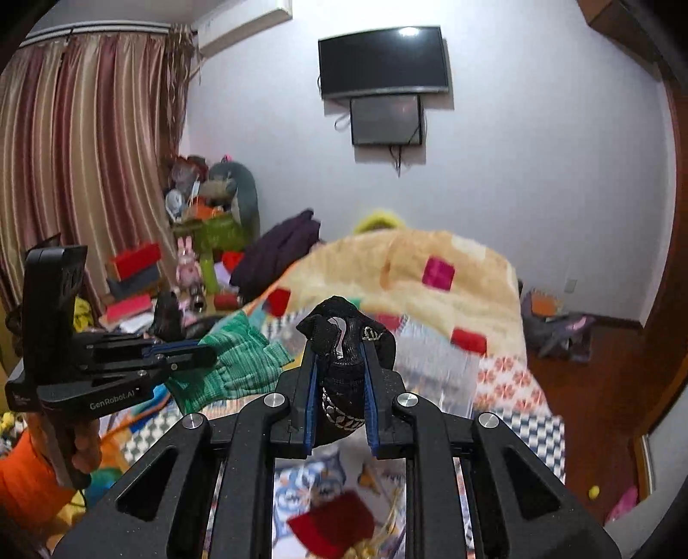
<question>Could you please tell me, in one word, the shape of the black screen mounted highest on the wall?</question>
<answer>Rectangular</answer>
<question>please estimate depth for the point at (244, 167)
Give it in meters.</question>
<answer>1.68 metres</answer>
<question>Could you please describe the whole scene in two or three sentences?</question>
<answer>This is a cluttered indoor room with a pale wall, wall-mounted screens, curtains on the left and a brown floor on the right. A wide surface covered in patterned fabrics and a yellowish blanket fills the middle, with assorted belongings piled up on the left. In the foreground, a black gripper holds a dark item with white markings, while a hand at the left holds another black gripper with a green checked cloth at its end.</answer>
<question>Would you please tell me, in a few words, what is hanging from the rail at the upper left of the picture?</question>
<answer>Striped curtains</answer>
